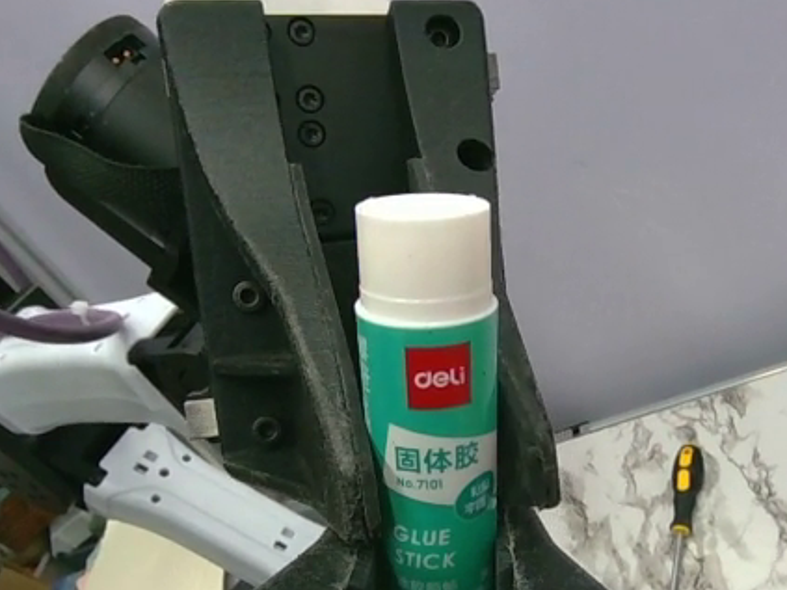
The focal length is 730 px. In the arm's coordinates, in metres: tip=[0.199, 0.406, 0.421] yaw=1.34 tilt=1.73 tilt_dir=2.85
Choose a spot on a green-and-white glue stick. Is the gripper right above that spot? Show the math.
Green-and-white glue stick: pixel (425, 246)
Where the gripper would land: (453, 497)
Gap right in the image ~ 0.026 m (as if seen from straight overhead; perspective puts the point's pixel left of the landing spot)
Gap up in the image ~ -0.022 m (as if seen from straight overhead; perspective puts the point's pixel above the landing spot)
Image right, in the arm's axes = (cos(yaw), sin(yaw)) = (cos(1.34), sin(1.34)) = (0.229, 0.973)
Image up, in the arm's axes = (-sin(yaw), cos(yaw)) = (-0.973, 0.229)
Move = gap right * image right + gap up * image up = 0.026 * (0.229, 0.973) + (-0.022) * (-0.973, 0.229) = (0.027, 0.020) m
Target = tip + move = (0.199, 0.406) + (0.027, 0.020) = (0.226, 0.426) m
Length of the move = sqrt(0.027**2 + 0.020**2) = 0.034 m
Lined up (within 0.02 m)? 0.034 >= 0.02, so no
